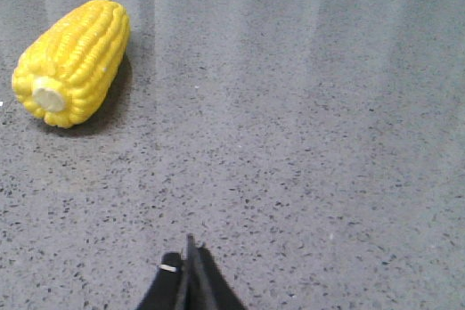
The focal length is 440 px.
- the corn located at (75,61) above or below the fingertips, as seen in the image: above
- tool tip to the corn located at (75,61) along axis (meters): 0.147
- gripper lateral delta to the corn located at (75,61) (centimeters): left: 6.2
